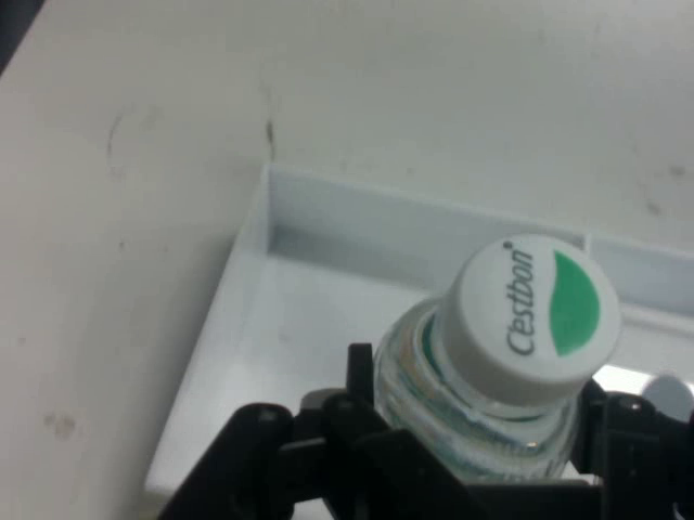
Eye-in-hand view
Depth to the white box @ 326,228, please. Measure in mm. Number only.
448
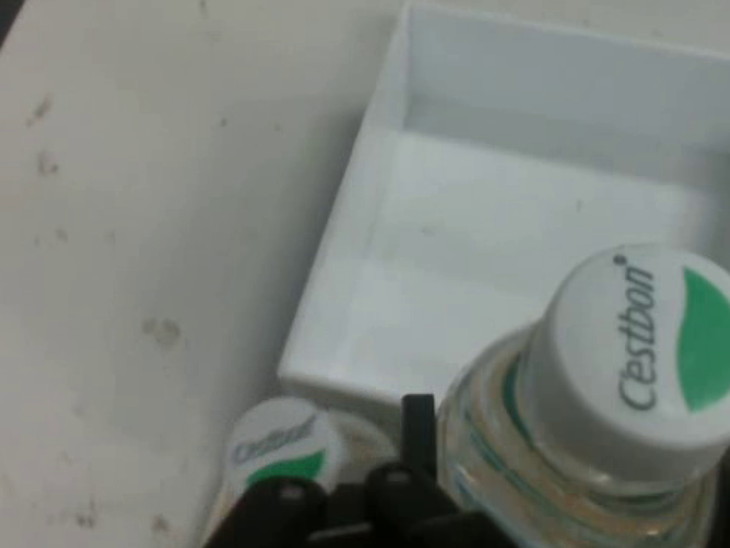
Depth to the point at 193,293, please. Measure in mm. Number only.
466
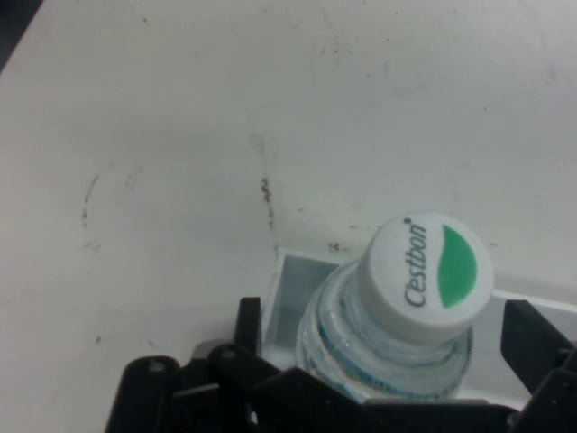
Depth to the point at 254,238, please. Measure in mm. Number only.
352
